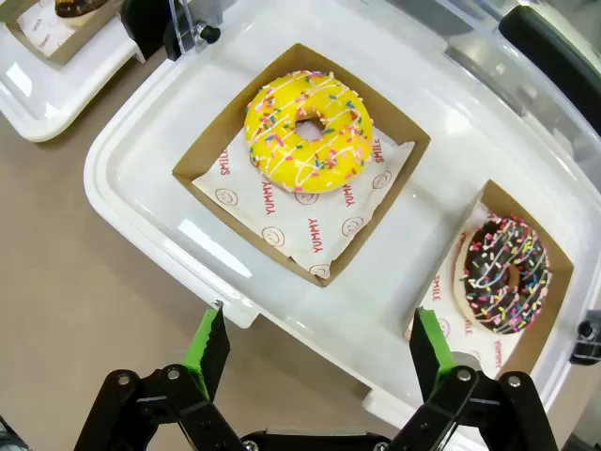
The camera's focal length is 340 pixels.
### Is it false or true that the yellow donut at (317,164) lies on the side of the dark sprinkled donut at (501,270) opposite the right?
true

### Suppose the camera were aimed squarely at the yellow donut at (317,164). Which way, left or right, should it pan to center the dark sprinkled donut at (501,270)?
right

